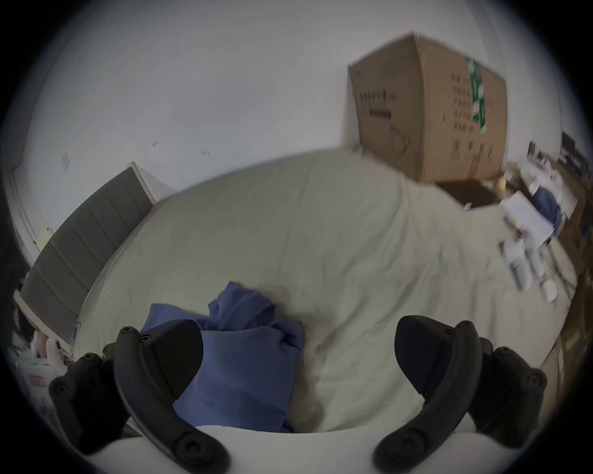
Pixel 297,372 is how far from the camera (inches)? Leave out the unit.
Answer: 7.3
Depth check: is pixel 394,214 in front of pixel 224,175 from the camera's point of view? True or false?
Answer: true
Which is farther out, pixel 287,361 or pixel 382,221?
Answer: pixel 382,221
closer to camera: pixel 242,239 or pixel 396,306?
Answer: pixel 396,306
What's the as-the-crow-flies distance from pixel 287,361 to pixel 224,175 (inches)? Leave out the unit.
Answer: 40.7
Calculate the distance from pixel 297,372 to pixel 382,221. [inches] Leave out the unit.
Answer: 13.3
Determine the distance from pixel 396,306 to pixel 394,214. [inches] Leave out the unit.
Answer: 9.3
